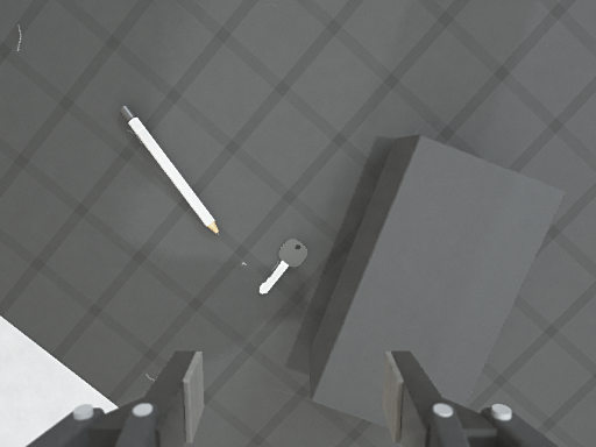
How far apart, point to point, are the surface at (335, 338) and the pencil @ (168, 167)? About 163 millimeters
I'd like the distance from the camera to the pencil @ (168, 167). About 316 millimeters
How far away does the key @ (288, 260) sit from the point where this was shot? About 329 millimeters
